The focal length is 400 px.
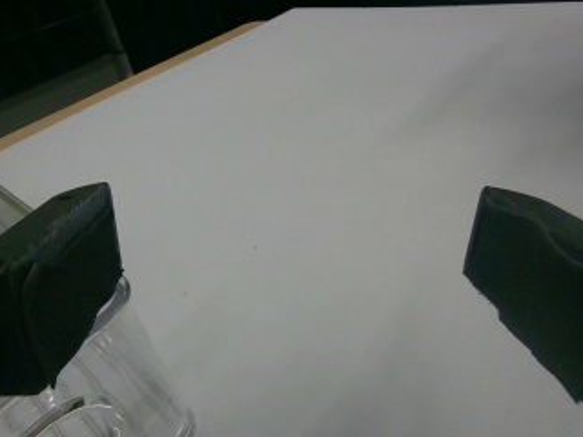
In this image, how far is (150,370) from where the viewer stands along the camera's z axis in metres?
0.162

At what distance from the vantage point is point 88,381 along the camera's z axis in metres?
0.158

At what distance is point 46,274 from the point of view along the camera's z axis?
0.065 meters

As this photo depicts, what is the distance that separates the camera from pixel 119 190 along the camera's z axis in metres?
0.277

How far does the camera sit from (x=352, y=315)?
0.567ft

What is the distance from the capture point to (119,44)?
1605 millimetres

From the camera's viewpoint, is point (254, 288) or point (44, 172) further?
point (44, 172)

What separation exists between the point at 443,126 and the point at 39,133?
374 mm

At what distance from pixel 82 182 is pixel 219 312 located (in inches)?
7.13

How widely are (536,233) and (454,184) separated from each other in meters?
0.169

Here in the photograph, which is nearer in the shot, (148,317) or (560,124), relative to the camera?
(148,317)

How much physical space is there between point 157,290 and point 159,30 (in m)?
2.390

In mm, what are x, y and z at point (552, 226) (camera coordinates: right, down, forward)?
(48, 1, 75)

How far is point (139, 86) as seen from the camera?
1.472 feet

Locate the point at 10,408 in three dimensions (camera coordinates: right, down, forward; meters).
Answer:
(-0.114, 0.077, 0.150)

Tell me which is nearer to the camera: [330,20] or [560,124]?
[560,124]

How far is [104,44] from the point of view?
5.420 ft

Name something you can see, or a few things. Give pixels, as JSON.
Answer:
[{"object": "clear ribbed plastic tray", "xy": [104, 383]}]
